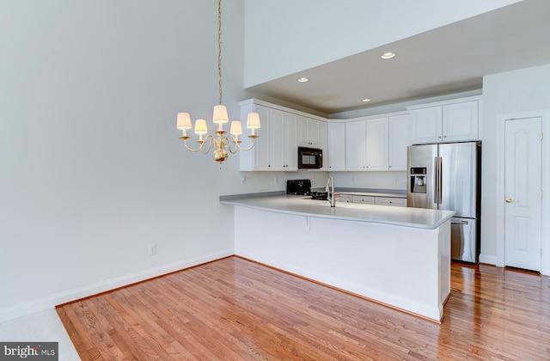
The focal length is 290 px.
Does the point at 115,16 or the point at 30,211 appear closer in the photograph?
the point at 30,211

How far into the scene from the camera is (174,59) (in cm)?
367

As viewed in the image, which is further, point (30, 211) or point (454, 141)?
point (454, 141)

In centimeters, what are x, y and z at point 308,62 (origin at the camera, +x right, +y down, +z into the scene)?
(42, -148, 359)

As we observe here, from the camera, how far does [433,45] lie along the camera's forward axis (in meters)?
2.95

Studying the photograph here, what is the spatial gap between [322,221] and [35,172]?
9.61 feet

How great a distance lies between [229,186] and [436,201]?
310 cm

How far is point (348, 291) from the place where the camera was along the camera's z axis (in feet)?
10.1

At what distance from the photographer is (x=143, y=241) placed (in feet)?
11.3

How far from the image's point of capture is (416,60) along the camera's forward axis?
10.9 feet

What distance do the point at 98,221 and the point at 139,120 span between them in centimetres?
122

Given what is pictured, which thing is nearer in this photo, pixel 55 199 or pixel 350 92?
pixel 55 199

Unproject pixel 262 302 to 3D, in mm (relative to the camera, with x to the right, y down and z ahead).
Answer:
(-125, 1224, 2877)

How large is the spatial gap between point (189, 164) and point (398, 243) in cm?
272

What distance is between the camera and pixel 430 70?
143 inches

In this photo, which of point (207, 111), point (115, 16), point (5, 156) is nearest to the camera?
point (5, 156)

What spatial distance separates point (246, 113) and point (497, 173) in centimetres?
360

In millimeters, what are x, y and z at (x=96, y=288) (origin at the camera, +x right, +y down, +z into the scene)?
(-1922, 1162, 3080)

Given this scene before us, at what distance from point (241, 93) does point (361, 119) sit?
243 centimetres

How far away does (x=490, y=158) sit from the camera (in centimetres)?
394

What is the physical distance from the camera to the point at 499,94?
3822 millimetres

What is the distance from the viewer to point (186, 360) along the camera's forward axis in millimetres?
1995

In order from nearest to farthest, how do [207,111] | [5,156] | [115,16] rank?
1. [5,156]
2. [115,16]
3. [207,111]
